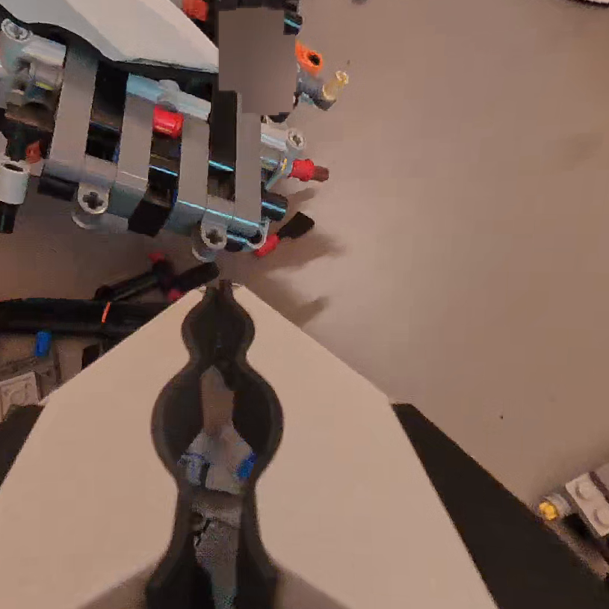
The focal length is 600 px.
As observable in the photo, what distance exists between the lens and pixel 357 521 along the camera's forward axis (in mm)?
76

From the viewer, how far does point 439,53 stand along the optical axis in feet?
0.943

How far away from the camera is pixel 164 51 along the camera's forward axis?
15.2cm

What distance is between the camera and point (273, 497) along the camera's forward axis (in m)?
0.077

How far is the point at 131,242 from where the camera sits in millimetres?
244

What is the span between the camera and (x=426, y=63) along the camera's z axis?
11.19 inches

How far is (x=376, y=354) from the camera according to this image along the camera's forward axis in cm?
22.1

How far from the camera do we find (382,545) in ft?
0.238
